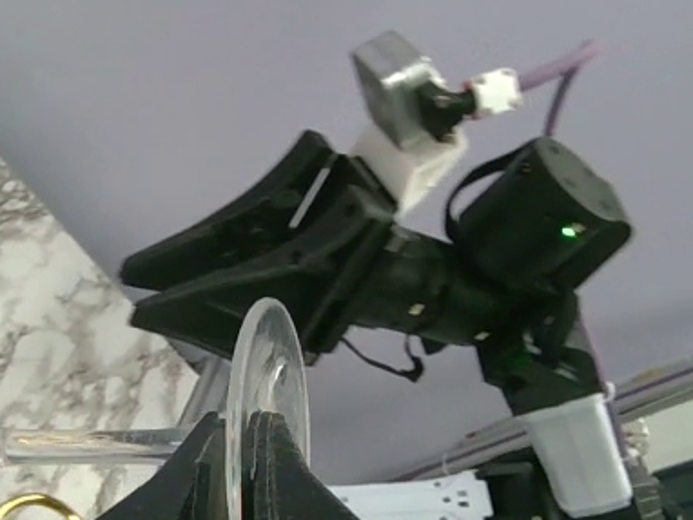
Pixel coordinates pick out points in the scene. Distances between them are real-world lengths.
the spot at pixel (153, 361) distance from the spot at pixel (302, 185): 52 centimetres
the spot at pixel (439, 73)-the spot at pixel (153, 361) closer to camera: The spot at pixel (439, 73)
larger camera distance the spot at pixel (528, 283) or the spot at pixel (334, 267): The spot at pixel (528, 283)
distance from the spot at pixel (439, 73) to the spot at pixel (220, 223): 41 centimetres
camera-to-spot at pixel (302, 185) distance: 37 centimetres
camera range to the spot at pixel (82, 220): 83 centimetres
